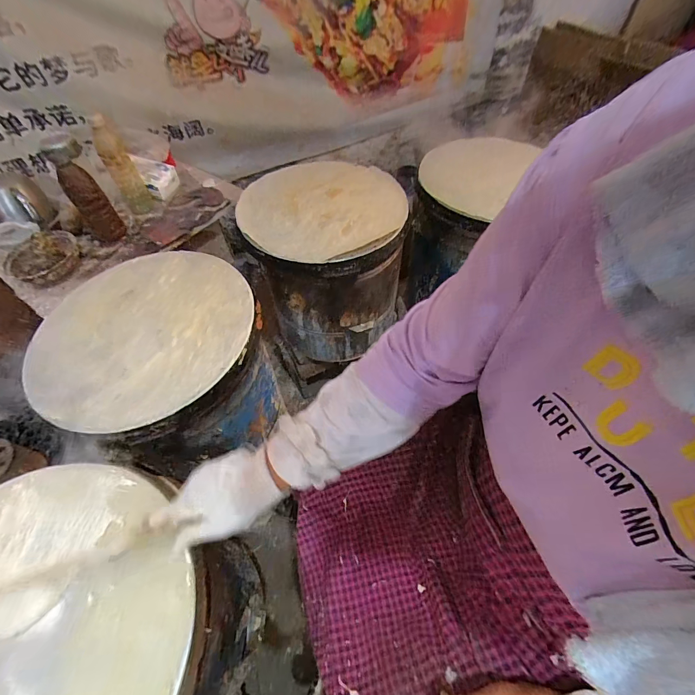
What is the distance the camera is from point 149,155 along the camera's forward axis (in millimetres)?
941

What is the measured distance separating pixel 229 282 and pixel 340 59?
0.879 m

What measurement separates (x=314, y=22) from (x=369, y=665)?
1.398 metres

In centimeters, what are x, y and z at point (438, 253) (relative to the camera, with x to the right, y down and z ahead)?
(23.0, -23.5, 87.7)

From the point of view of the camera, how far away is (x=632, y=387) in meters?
0.217

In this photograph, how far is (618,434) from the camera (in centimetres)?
22.7

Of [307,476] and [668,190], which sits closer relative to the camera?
[668,190]

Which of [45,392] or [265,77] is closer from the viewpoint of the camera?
[45,392]

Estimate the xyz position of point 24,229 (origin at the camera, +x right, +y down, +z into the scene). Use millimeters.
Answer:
(-726, -265, 782)

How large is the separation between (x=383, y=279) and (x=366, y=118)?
76.7 cm

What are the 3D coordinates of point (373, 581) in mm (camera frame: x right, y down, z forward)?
(40, 363, 540)

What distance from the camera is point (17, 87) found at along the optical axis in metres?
0.831

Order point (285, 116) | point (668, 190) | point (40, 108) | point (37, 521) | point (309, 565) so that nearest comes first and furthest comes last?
point (668, 190)
point (37, 521)
point (309, 565)
point (40, 108)
point (285, 116)

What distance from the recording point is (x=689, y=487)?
199 mm

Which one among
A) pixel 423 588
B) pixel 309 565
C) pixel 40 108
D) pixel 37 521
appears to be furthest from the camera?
pixel 40 108

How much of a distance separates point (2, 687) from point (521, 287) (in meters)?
0.610

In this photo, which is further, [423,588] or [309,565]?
[309,565]

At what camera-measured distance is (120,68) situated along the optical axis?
88.4 cm

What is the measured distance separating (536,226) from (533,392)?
0.130 metres

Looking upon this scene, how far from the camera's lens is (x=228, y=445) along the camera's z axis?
0.700 meters

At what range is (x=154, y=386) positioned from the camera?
537 mm

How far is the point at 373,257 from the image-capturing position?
2.373ft

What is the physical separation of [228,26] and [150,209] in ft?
1.633
